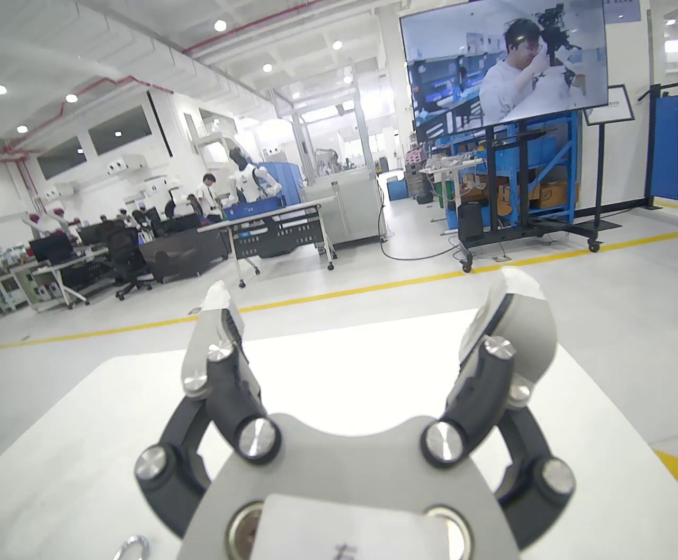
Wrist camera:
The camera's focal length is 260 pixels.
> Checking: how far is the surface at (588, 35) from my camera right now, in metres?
1.509
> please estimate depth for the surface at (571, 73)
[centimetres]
158.6
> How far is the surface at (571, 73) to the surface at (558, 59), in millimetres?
126
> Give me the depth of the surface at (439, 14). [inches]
64.0
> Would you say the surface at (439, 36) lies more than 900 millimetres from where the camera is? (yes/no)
Yes.
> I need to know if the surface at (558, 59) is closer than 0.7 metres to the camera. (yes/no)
No.
